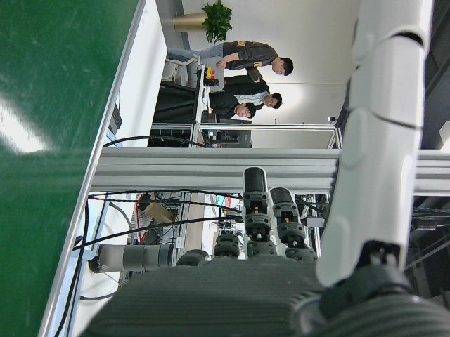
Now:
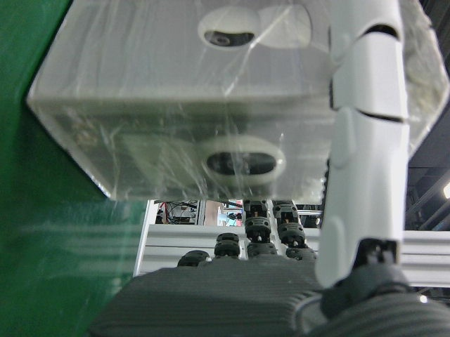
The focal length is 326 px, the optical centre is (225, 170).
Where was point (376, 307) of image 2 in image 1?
on the gripper
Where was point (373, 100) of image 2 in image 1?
moved
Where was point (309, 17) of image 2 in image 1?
out of view
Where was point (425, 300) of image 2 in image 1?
on the gripper
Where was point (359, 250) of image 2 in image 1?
on the gripper
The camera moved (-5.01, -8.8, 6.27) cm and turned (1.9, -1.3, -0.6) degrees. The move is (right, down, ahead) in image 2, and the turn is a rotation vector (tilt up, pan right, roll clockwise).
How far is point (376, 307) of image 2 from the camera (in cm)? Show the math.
In image 1: it moves with the camera, so can't triangulate
Estimated depth ≈ 6.2 cm
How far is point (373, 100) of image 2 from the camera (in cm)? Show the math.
In image 1: it moved, so can't triangulate
Estimated depth ≈ 7.3 cm
